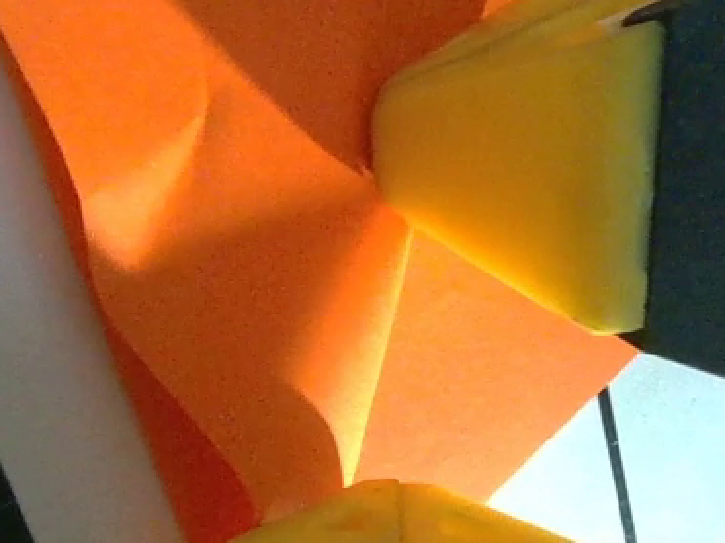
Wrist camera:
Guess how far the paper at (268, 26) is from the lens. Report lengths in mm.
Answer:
90 mm.
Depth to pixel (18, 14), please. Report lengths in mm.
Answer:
72 mm.
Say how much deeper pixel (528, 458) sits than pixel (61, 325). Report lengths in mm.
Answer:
55 mm.
